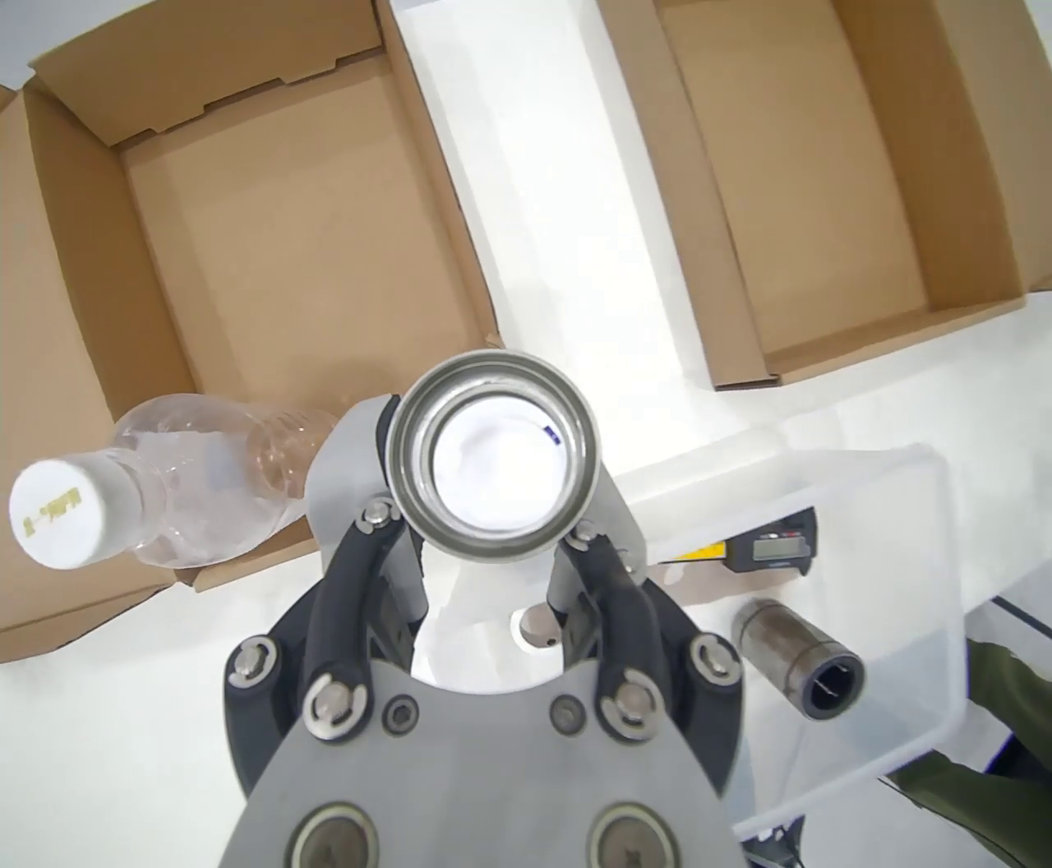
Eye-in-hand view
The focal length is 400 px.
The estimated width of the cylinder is 4.8 cm.
